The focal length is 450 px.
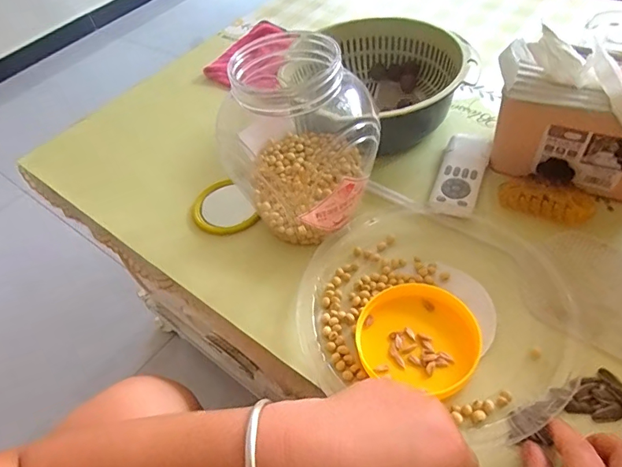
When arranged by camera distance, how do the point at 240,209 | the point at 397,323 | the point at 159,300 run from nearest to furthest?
1. the point at 397,323
2. the point at 240,209
3. the point at 159,300

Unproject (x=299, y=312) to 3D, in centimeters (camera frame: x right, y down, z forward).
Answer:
(-1.0, 7.3, 41.3)

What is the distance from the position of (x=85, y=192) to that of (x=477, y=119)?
0.51m

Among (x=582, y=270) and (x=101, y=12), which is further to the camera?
(x=101, y=12)

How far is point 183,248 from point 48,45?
6.132ft

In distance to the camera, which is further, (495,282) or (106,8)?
(106,8)

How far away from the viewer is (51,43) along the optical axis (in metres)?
1.88

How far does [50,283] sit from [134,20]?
154.9 cm

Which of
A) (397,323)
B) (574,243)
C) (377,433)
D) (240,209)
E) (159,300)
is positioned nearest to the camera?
(377,433)

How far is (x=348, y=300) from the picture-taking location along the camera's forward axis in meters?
0.42

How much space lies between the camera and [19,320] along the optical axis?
4.202ft

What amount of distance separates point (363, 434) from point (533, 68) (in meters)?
0.41

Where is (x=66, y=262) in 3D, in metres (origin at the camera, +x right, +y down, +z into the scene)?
(-0.695, 0.083, 1.267)

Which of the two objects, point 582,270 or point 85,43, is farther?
point 85,43

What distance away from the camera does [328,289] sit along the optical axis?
42.6cm

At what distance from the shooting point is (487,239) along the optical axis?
445 millimetres

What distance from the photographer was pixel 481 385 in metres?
0.36

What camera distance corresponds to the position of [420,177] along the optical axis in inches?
20.70

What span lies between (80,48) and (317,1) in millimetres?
1597

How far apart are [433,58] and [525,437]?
1.614 feet

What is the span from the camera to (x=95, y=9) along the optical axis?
202.8 centimetres

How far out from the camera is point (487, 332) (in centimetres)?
38.4

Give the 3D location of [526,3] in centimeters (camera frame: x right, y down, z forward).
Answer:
(37.6, -40.2, 77.9)
